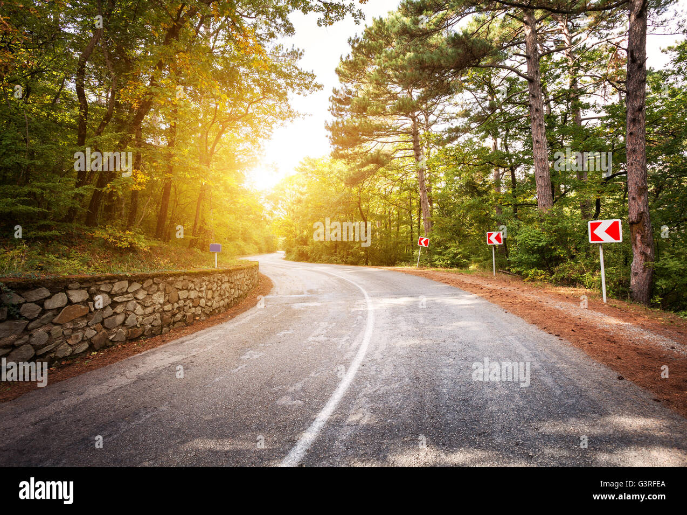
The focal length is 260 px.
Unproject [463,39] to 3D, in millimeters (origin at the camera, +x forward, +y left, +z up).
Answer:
(9760, -4415, 8058)

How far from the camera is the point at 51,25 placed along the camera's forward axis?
266 inches

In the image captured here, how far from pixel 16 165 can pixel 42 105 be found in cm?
202

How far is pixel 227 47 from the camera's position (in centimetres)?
1030

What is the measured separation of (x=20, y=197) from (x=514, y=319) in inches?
467

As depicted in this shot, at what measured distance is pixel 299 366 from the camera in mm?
3844

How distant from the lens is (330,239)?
97.4 ft

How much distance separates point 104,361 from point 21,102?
295 inches

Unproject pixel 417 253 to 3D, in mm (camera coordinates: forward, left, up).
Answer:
(20972, -5853, 322)

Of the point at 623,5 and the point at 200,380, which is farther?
the point at 623,5

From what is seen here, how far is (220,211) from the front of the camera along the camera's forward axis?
56.1 ft

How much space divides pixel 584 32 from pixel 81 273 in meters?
22.9

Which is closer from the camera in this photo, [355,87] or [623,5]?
[623,5]

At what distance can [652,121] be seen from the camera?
11.5 m

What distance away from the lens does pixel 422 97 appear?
517 inches

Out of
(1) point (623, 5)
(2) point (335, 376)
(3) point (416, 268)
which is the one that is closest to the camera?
(2) point (335, 376)

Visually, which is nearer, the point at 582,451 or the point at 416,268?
the point at 582,451

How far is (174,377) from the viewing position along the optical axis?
12.0 feet

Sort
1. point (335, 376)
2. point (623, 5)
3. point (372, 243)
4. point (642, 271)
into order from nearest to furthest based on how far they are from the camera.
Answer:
1. point (335, 376)
2. point (642, 271)
3. point (623, 5)
4. point (372, 243)

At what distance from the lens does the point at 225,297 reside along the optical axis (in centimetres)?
815

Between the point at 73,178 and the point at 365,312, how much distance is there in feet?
28.3

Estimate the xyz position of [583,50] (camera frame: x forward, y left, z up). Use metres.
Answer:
(13.48, -12.23, 10.55)

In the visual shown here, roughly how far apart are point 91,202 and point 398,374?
35.0ft
